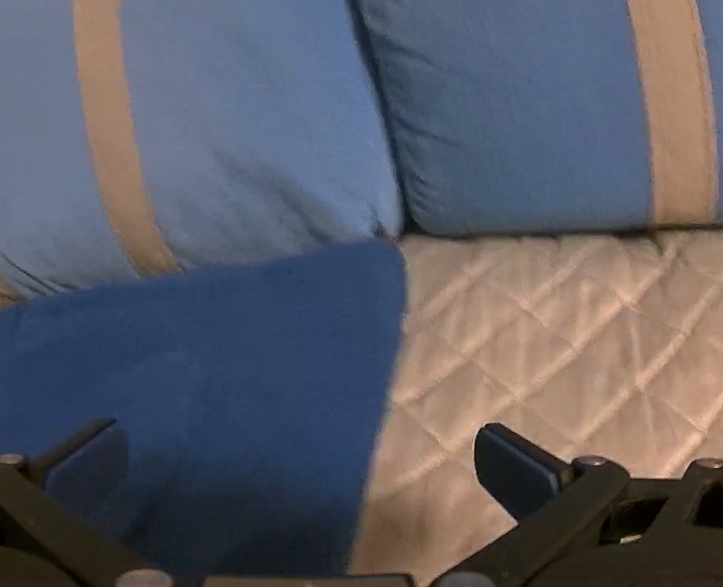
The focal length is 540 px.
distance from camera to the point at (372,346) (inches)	10.6
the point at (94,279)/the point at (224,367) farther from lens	point at (94,279)
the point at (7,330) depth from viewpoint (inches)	14.4
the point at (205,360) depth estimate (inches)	11.2
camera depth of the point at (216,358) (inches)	11.2
